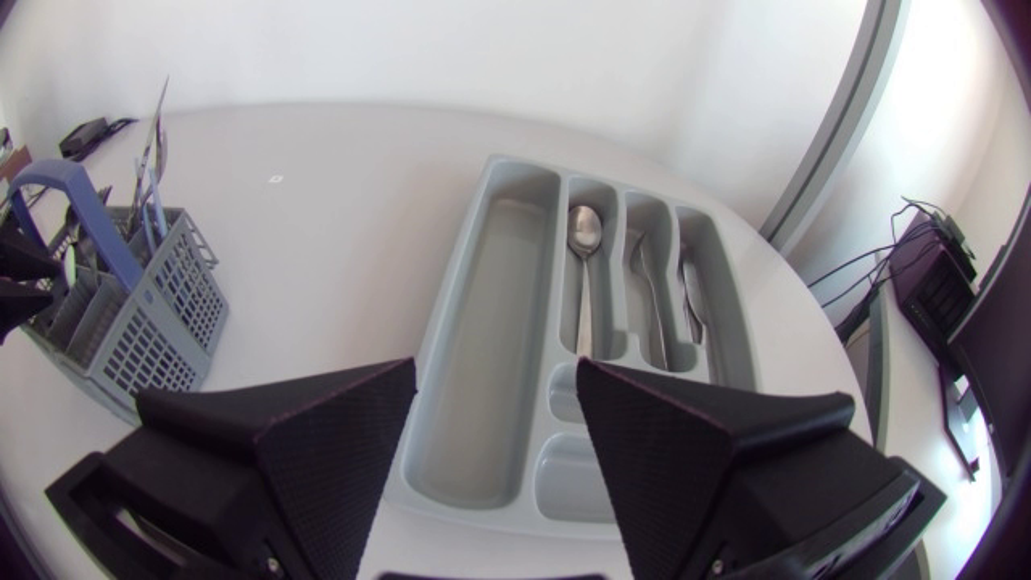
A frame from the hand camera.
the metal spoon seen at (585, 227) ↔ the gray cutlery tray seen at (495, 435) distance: 242 mm
